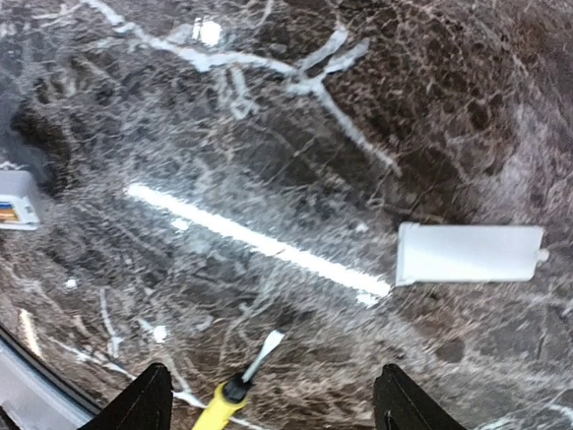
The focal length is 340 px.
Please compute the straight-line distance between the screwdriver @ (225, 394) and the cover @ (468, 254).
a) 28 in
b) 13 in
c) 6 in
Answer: c) 6 in
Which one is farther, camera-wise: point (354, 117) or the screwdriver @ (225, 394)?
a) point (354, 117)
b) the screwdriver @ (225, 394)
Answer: b) the screwdriver @ (225, 394)
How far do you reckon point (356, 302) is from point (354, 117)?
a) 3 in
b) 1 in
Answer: a) 3 in
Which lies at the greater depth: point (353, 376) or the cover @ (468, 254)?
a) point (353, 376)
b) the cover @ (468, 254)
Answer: a) point (353, 376)
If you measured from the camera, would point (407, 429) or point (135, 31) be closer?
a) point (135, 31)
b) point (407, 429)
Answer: b) point (407, 429)
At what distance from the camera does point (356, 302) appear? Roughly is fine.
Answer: 6 in.
